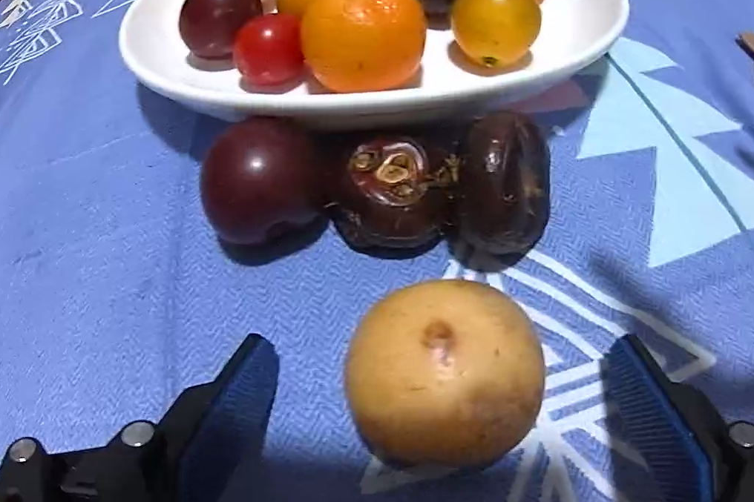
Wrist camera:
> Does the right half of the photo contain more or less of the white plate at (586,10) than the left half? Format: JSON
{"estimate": "more"}
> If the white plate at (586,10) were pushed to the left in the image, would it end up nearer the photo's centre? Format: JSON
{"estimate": "yes"}
